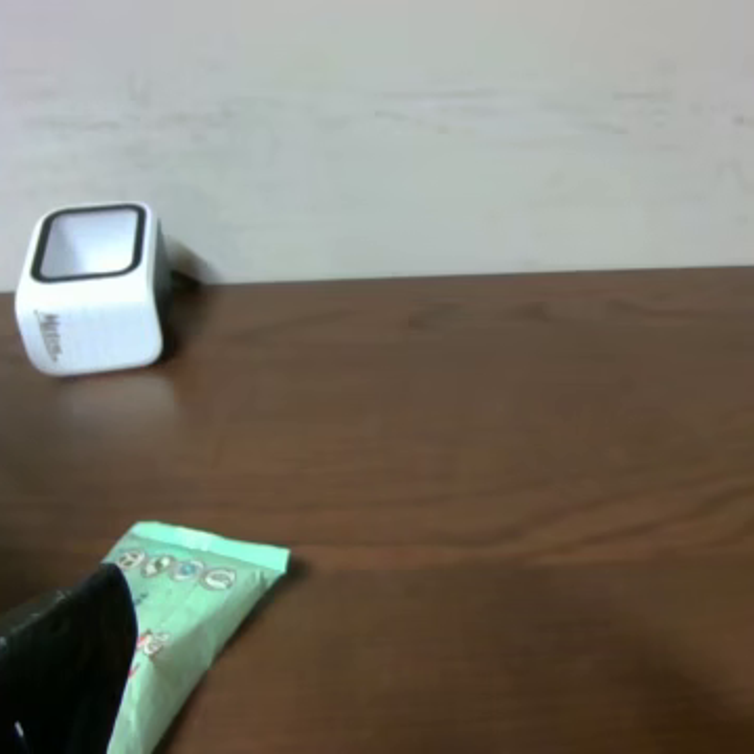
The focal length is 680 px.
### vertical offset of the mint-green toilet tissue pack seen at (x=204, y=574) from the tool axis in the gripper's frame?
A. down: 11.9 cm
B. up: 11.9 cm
A.

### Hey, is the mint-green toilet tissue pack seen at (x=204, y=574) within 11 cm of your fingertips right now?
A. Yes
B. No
B.

